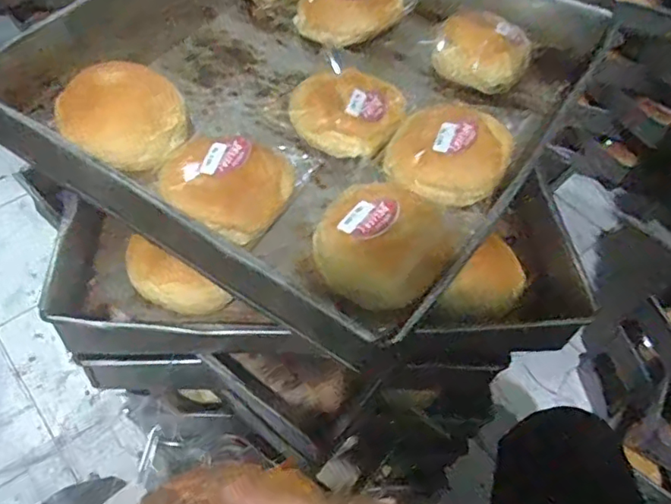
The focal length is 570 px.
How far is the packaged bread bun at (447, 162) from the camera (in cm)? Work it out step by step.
Endpoints: (399, 127), (502, 178)
Physical size ~ 9.2 cm
Apparent size = sqrt((502 - 399)**2 + (178 - 127)**2) = 115 px
Depth = focal length * physical size / apparent size = 570 * 9.2 / 115 = 45.6 cm
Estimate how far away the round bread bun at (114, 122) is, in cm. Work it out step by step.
Endpoints: (54, 117), (189, 118)
Physical size ~ 11.3 cm
Apparent size = sqrt((189 - 54)**2 + (118 - 117)**2) = 135 px
Depth = focal length * physical size / apparent size = 570 * 11.3 / 135 = 47.7 cm
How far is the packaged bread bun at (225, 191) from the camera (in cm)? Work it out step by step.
Endpoints: (172, 153), (280, 215)
Physical size ~ 9.4 cm
Apparent size = sqrt((280 - 172)**2 + (215 - 153)**2) = 125 px
Depth = focal length * physical size / apparent size = 570 * 9.4 / 125 = 42.9 cm
